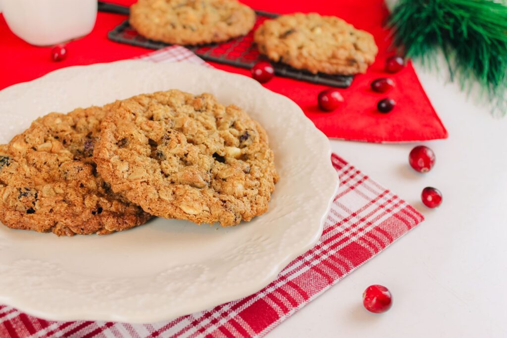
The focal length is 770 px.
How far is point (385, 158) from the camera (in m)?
0.471
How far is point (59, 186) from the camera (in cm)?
37.8
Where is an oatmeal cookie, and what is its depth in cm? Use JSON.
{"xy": [186, 158], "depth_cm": 38.7}
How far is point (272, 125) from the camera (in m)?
0.440
